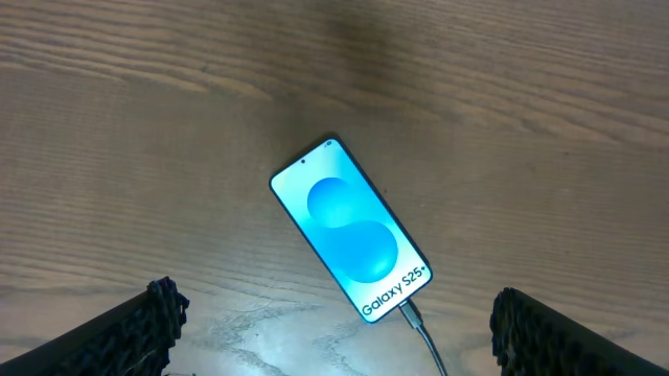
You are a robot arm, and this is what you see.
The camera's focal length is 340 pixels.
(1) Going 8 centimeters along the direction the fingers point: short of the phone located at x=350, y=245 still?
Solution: yes
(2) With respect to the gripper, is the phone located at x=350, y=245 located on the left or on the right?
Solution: right
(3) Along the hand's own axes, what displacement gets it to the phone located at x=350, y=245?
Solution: right 1.2 centimeters / down 10.4 centimeters / forward 17.5 centimeters
